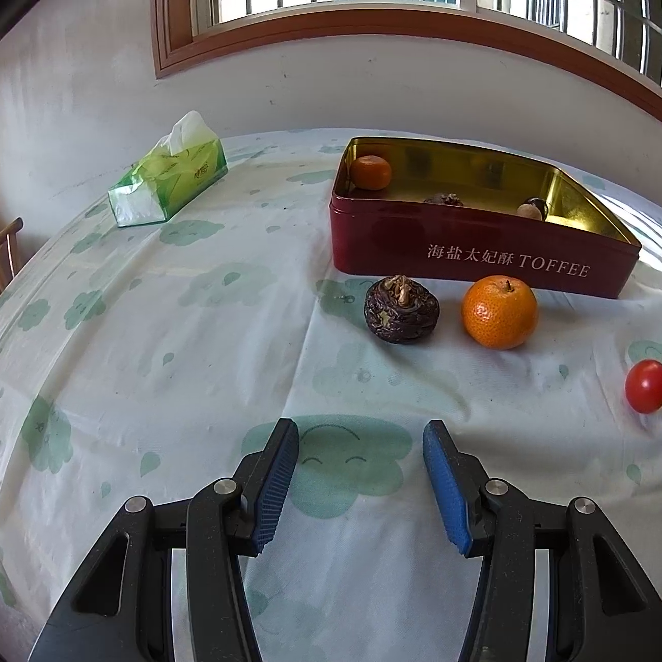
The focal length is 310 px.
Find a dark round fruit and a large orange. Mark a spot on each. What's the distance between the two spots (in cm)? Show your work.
Dark round fruit: at (401, 311), depth: about 14.8 cm
Large orange: at (500, 309), depth: about 13.9 cm
Difference across the image: about 4.8 cm
Depth difference = 14.8 - 13.9 = 0.9 cm
Distance = sqrt(difference across the image^2 + depth difference^2) = sqrt(4.8^2 + 0.9^2) = 4.9 cm
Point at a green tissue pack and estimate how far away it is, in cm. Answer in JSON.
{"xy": [186, 162], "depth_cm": 26.7}
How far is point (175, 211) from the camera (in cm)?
27.1
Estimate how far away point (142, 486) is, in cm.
10.7
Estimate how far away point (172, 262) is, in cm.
21.4
